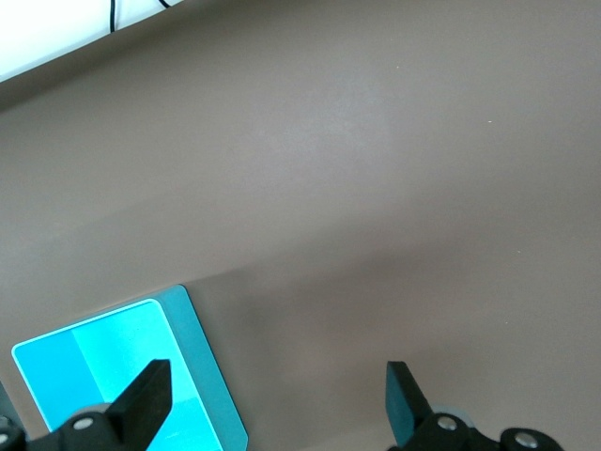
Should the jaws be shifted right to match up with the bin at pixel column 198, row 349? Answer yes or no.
no
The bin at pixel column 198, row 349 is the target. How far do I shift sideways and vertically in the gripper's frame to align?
15.3 centimeters to the left; 15.7 centimeters down
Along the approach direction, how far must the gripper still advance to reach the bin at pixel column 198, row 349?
about 38.4 centimeters
